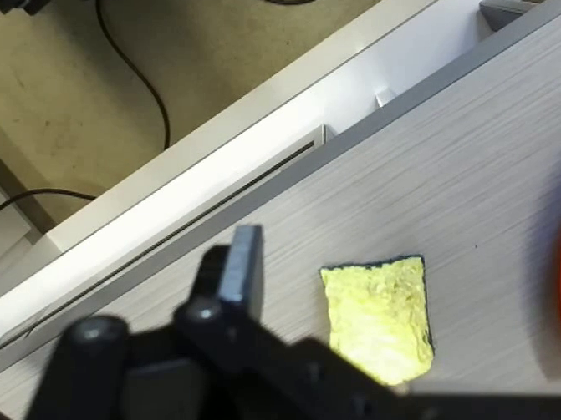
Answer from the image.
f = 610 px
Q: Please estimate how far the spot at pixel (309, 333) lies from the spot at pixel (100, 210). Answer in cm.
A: ~96.0 centimeters.
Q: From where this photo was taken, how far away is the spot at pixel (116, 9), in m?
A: ~1.192 meters.
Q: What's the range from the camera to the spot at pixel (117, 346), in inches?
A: ~4.3 inches.
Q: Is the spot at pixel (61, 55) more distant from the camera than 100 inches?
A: No.
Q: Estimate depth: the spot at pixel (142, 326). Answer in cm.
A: ~34.7 centimeters.
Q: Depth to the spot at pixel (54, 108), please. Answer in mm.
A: ~1281 millimeters.
